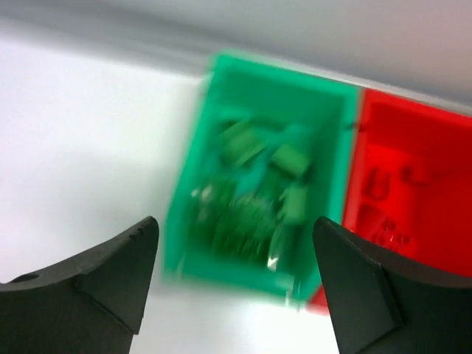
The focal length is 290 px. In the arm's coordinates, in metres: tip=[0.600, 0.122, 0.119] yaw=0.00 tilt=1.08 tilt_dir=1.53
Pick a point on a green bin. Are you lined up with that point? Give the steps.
Green bin: at (190, 200)
Going straight down, the gripper lands at: (226, 233)
Offset right in the picture: about -0.029 m
Offset up in the picture: about 0.024 m
Picture right, in the arm's axes = (cos(yaw), sin(yaw)) = (cos(0.00), sin(0.00)) = (1.000, 0.000)
Picture up, in the arm's axes = (-sin(yaw), cos(yaw)) = (0.000, 1.000)
Move = offset right * picture right + offset up * picture up = -0.029 * (1.000, 0.000) + 0.024 * (0.000, 1.000) = (-0.029, 0.024) m
New position = tip + move = (0.600, 0.122) + (-0.029, 0.024) = (0.571, 0.146) m
Length of the move = sqrt((-0.029)^2 + 0.024^2) = 0.038 m
Lined up (within 0.02 m)? 0.038 >= 0.02, so no
